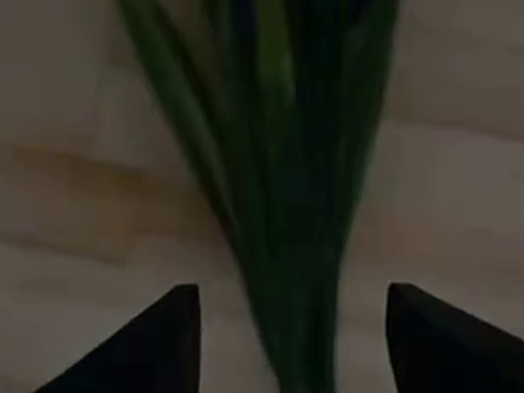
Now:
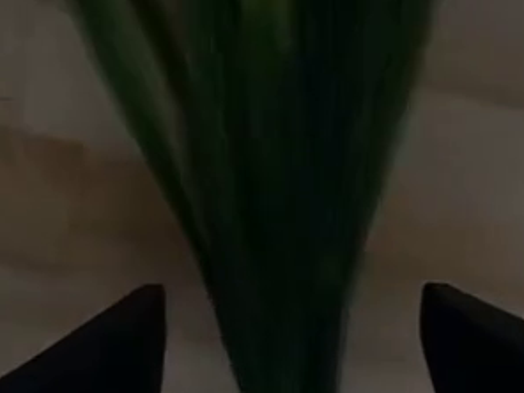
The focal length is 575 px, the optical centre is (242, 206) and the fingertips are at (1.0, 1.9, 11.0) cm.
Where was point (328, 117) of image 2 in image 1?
[320, 147]
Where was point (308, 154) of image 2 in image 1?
[308, 174]
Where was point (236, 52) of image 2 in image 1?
[255, 103]
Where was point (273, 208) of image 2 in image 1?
[284, 213]
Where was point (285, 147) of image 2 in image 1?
[291, 170]
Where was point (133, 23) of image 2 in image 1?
[181, 83]
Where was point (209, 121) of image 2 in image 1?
[238, 152]
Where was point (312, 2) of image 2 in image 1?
[305, 66]
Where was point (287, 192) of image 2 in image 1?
[293, 201]
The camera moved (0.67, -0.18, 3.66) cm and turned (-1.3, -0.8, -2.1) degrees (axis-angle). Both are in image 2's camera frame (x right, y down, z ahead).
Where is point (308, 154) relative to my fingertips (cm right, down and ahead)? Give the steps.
Same point in image 1: (308, 174)
Lens distortion: small, but there's too little parallax to triangulate reliably
Estimated depth ≈ 10.0 cm
Right of the camera = (x − centre x) × depth / focal length = (308 − 242) × 10.0 / 575 = 1.1 cm
Down from the camera = (y − centre y) × depth / focal length = (154 − 206) × 10.0 / 575 = -0.9 cm
From the fingertips = (right, down, depth) − fingertips = (1.1, -0.9, 10.0) − (1.0, 1.9, 11.0) = (0.1, -2.8, -1.0) cm
Between the fingers? no
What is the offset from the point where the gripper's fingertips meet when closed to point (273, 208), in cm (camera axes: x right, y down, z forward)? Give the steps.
Same point in image 1: (284, 213)
Lens distortion: small
Corrected for the turn = (284, 213) rotated by (1.3, 0.8, 2.1) degrees = (292, 202)
Shift in x = 292 − 273 = 19 px
Pixels from centre = 292 − 242 = 50 px
Depth = (focal length × move right − pixels from centre × move ahead) / shift = (575 × 0.67 − 50 × 3.66) / 19 = (385.25 − 183) / 19 = 202.25 / 19 = 10.6 cm
Right of the camera = (x − centre x) × depth / focal length = (273 − 242) × 10.6 / 575 = 0.6 cm
Down from the camera = (y − centre y) × depth / focal length = (208 − 206) × 10.6 / 575 = 0.0 cm
From the fingertips = (right, down, depth) − fingertips = (0.6, 0.0, 10.6) − (1.0, 1.9, 11.0) = (-0.4, -1.9, -0.4) cm
Between the fingers? no
